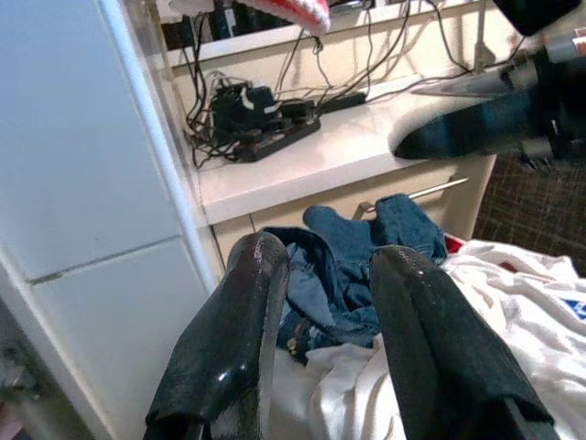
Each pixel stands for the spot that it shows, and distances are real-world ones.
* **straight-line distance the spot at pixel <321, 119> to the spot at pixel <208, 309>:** 869 millimetres
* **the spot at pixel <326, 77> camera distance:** 1009 millimetres
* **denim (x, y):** <348, 266>
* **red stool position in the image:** Red stool not found
